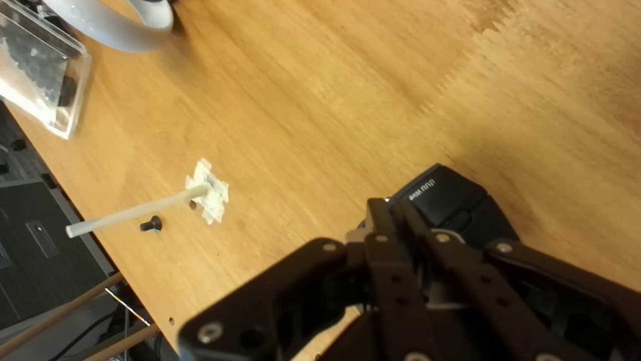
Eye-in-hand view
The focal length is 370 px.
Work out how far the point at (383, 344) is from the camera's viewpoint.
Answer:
7.3 cm
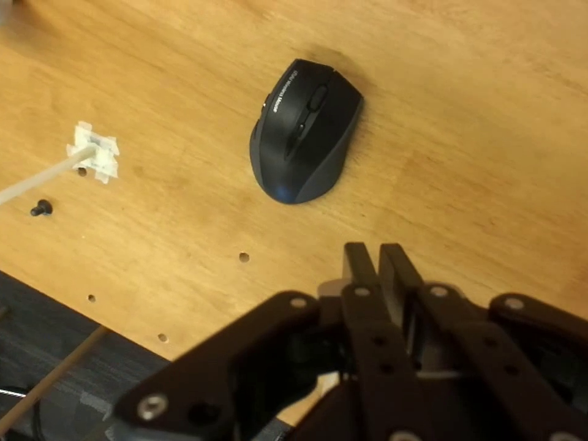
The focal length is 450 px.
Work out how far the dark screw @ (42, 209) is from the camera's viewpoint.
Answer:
41.3 cm
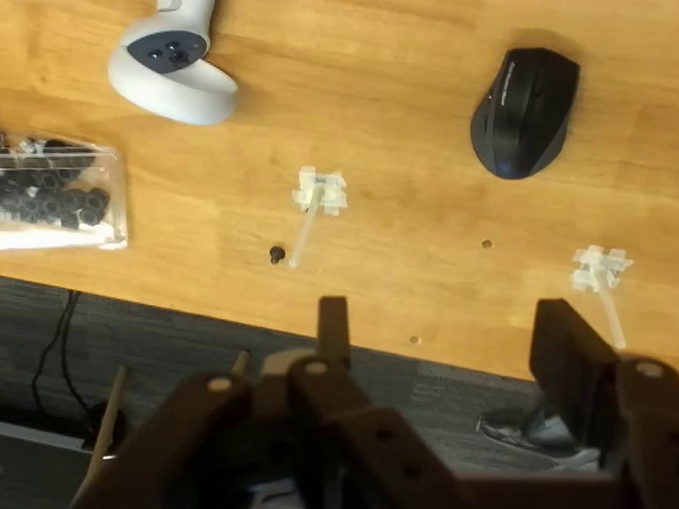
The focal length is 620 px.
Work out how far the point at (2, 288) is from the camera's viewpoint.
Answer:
186.3 cm
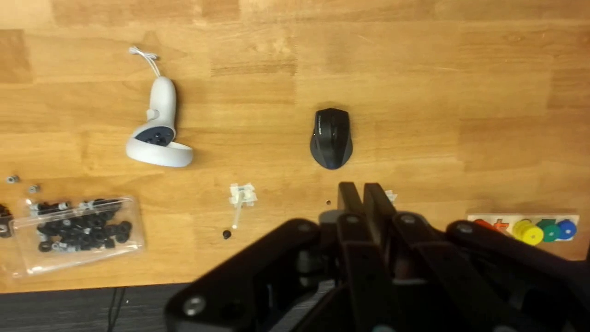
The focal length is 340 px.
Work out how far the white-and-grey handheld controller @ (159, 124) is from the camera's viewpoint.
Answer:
51.7 cm
